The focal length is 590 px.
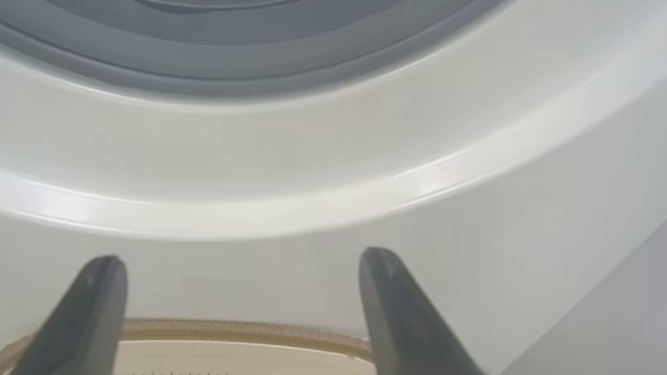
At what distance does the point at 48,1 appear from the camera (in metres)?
0.22

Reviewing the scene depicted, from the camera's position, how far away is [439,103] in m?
0.28

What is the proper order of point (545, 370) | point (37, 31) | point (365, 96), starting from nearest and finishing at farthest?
point (37, 31), point (365, 96), point (545, 370)

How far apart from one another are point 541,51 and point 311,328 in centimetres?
22.0

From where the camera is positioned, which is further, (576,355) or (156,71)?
(576,355)

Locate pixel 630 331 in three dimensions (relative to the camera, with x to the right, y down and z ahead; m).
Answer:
(0.295, 0.144, 0.636)

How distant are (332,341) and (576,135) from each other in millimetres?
193

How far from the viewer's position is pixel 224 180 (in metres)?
0.29

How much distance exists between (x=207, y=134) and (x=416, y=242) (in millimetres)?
131

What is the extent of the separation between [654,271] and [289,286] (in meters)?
0.52

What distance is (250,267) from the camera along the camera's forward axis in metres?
0.33

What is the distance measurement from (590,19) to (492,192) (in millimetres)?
94

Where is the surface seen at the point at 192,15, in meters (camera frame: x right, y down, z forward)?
(-0.063, -0.077, 0.257)

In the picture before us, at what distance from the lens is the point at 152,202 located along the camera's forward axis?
293 mm

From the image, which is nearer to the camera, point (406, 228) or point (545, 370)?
point (406, 228)

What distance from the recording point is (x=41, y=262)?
292 millimetres

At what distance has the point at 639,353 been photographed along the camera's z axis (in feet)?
2.02

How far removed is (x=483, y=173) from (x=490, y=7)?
87 mm

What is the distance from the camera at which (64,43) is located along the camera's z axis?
222 millimetres

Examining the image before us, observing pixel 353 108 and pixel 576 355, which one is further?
pixel 576 355

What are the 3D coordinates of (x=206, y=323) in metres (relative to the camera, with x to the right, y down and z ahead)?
(-0.078, 0.084, 0.361)

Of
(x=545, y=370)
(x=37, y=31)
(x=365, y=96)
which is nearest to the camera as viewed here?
(x=37, y=31)

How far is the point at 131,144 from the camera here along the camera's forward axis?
26.5 cm
